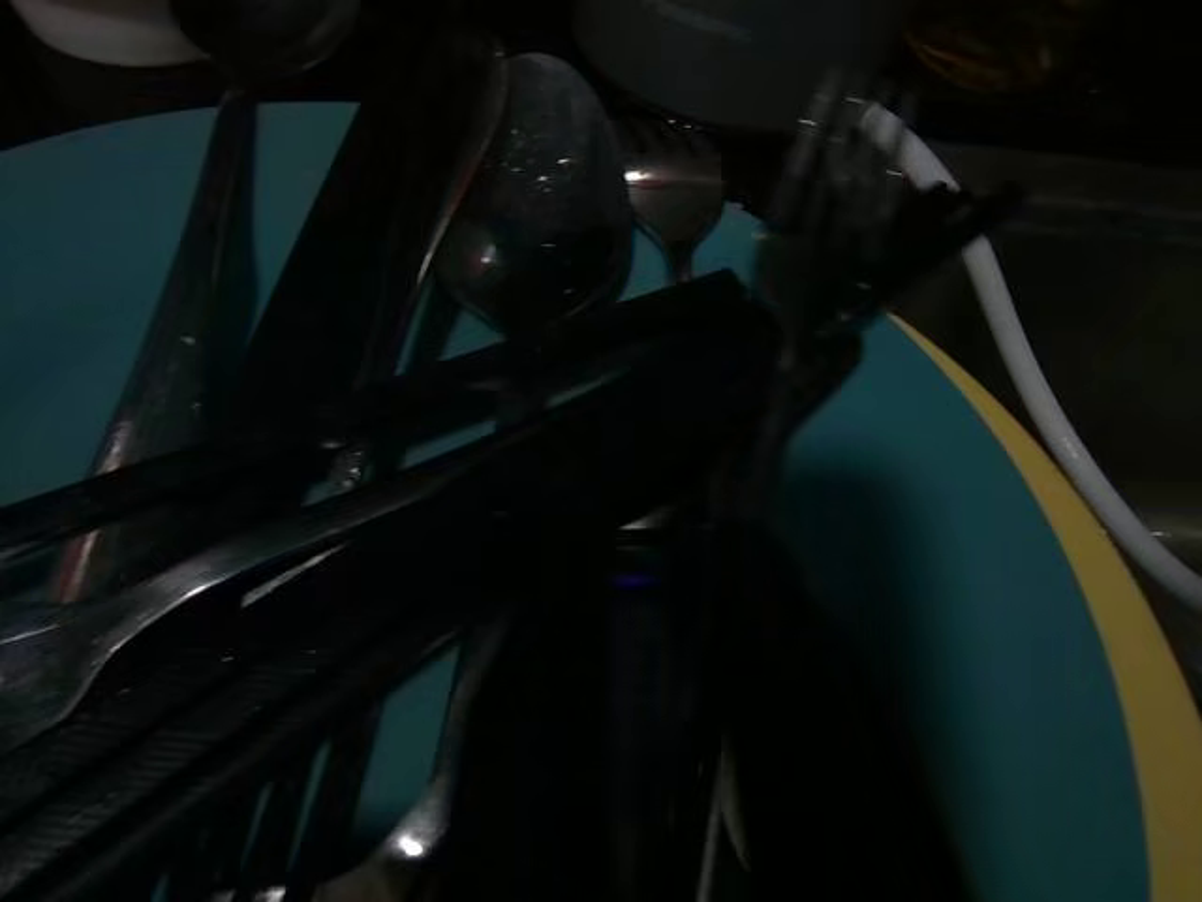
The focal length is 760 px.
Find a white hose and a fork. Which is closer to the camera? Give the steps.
White hose: pixel (921, 164), depth: about 25.6 cm
Fork: pixel (673, 164), depth: about 16.2 cm
Depths: 16.2 < 25.6
Closer: fork
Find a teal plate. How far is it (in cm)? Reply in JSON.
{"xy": [924, 540], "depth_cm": 12.9}
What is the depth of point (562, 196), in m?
0.15
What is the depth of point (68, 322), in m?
0.13
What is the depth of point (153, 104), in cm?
20.8
